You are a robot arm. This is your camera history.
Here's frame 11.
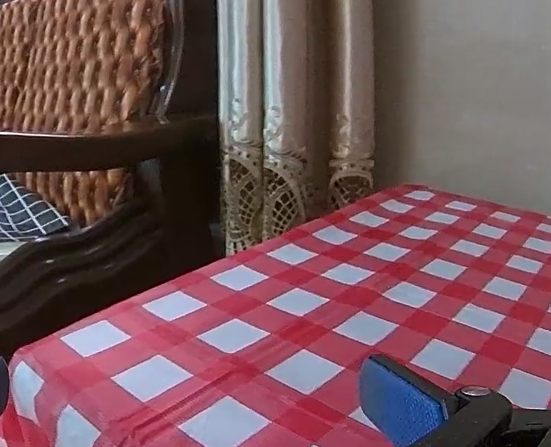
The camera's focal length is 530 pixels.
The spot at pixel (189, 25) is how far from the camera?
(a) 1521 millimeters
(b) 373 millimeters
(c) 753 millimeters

(c)

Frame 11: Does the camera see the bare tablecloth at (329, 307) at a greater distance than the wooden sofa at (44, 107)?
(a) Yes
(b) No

(b)

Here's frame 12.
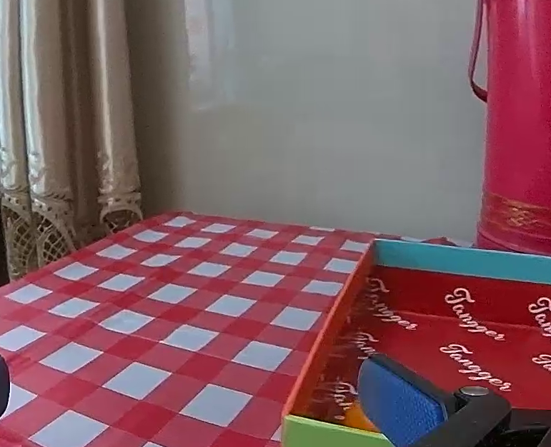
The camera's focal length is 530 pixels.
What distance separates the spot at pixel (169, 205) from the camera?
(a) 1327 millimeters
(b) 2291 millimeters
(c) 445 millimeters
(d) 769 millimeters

(d)

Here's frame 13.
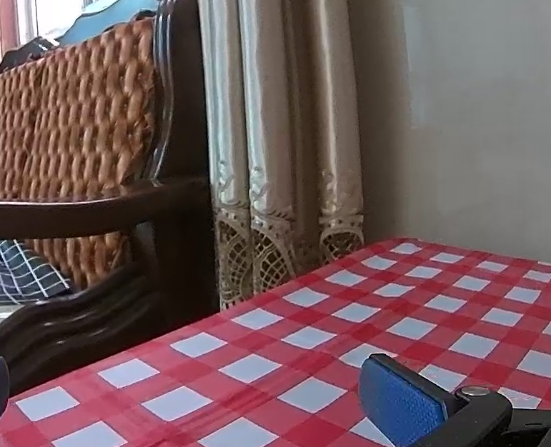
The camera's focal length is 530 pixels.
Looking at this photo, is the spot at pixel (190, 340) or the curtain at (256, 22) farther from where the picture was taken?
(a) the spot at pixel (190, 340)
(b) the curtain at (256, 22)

(b)

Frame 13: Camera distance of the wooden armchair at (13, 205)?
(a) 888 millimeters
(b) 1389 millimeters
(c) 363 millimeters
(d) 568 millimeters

(d)

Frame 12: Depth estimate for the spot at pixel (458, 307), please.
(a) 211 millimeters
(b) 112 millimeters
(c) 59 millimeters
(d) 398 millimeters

(d)

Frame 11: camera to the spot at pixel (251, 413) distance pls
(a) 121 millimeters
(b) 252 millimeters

(b)

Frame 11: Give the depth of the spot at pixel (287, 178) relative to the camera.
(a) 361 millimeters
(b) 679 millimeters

(b)

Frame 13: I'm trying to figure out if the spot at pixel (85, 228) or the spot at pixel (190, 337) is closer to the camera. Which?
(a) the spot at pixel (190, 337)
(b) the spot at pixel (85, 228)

(a)

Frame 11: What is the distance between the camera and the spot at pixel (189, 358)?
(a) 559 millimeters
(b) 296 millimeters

(b)

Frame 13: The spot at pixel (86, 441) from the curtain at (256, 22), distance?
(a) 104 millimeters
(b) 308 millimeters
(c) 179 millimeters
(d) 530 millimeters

(d)

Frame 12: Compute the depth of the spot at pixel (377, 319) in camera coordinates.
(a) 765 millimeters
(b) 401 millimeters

(b)

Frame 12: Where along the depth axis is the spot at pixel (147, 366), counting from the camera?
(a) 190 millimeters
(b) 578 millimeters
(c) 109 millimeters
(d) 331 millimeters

(d)

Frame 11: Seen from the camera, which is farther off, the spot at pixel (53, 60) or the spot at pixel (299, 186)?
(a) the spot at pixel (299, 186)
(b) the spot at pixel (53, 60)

(b)

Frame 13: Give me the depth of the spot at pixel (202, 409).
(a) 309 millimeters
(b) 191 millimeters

(a)

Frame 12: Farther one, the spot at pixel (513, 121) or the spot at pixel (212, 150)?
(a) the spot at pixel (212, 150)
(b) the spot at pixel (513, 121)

(a)

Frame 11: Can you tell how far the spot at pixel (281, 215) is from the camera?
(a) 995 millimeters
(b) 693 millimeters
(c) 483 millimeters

(b)

